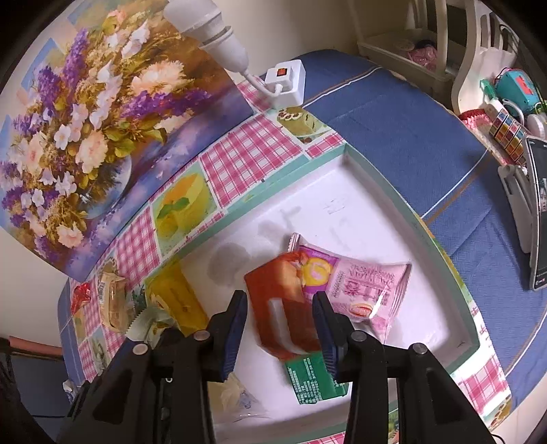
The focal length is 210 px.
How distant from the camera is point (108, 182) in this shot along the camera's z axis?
26.3 cm

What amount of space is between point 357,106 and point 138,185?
0.366 m

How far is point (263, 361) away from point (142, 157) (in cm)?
33.3

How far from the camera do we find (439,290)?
0.140 meters

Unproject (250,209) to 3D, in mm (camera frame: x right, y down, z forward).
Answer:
(-27, -32, 217)

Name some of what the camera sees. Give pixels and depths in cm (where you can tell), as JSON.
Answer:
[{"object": "tray", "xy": [367, 208], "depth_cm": 18.8}, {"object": "pink packet", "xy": [362, 287], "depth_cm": 13.5}, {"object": "green packet", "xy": [309, 378], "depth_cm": 13.9}, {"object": "red packet", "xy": [276, 307]}, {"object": "phone", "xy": [538, 211]}]

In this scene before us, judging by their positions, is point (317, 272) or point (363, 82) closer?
point (317, 272)

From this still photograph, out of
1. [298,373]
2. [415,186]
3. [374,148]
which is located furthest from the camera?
[374,148]

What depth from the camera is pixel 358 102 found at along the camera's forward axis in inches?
9.06

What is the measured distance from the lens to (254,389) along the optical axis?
0.569 ft

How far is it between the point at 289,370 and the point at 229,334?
9.6 cm

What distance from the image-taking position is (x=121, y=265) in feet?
1.005

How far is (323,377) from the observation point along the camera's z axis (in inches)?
5.33

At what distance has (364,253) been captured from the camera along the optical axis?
0.584 feet

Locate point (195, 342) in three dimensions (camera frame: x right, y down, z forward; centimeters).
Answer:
(-3.2, 4.0, 7.1)

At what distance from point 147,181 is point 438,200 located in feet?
1.350

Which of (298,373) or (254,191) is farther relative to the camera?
(254,191)

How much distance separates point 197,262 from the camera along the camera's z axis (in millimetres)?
239
